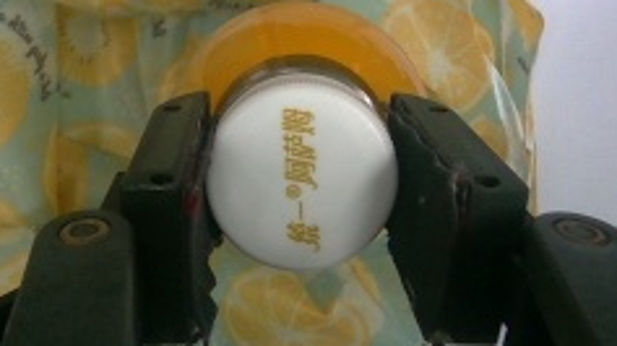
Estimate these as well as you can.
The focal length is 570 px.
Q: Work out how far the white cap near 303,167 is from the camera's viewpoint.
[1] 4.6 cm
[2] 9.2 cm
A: 2
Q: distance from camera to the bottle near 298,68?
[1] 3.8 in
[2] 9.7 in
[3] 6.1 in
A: 1
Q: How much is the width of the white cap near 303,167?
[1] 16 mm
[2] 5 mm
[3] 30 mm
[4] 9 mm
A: 3
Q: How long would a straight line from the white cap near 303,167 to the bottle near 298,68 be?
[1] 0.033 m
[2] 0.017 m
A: 2
